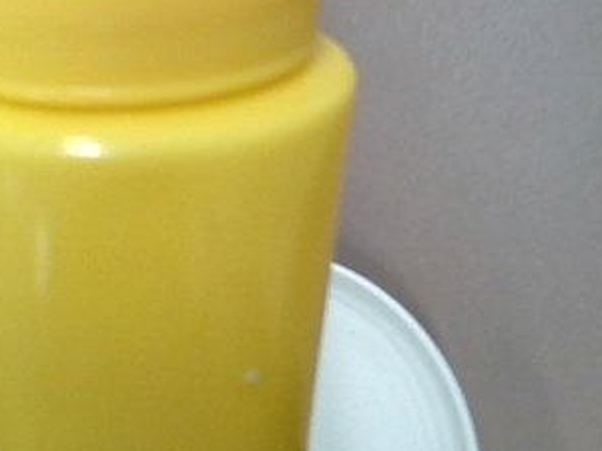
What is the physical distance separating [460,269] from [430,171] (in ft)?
0.159

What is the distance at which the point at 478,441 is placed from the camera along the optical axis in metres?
0.368

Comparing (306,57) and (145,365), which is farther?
(306,57)

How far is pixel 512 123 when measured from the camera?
0.375m

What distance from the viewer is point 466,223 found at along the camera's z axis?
1.232 feet

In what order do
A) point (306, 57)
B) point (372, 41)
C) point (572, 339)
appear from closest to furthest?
point (306, 57), point (572, 339), point (372, 41)

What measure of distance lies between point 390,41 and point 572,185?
0.110 meters

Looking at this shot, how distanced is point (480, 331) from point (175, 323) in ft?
1.057

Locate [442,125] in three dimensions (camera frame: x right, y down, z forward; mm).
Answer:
(68, -49, 381)

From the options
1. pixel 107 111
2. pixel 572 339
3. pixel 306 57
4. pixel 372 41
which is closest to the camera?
pixel 107 111

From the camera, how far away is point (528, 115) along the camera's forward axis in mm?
374

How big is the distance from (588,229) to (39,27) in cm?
34.5

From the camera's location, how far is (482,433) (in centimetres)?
36.8

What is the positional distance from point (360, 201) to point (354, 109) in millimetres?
46

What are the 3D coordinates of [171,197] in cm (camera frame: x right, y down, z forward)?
(-1.0, -0.2, 6.0)

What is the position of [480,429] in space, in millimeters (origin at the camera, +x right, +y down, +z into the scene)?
(80, 91, 368)

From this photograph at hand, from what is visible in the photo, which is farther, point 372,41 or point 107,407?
point 372,41

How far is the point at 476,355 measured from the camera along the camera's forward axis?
370 millimetres

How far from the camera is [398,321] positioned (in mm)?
358

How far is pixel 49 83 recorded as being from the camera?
0.057 m

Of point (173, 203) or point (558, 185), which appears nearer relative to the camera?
point (173, 203)

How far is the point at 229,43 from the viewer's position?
0.202 feet
